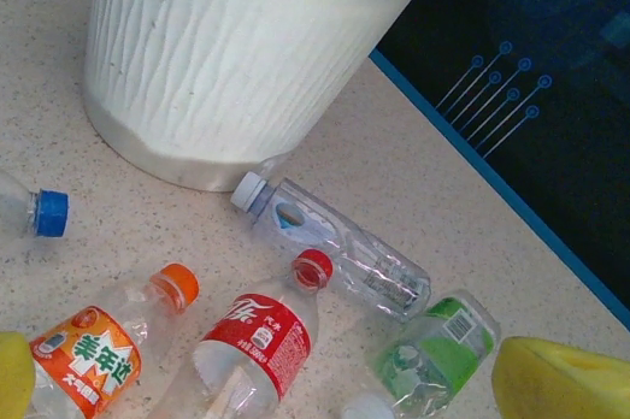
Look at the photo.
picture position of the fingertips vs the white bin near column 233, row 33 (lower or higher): lower
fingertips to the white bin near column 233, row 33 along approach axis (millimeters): 242
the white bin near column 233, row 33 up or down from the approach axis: up
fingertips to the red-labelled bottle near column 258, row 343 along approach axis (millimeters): 136
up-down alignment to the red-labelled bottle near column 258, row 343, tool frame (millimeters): 134 down
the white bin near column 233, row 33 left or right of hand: left
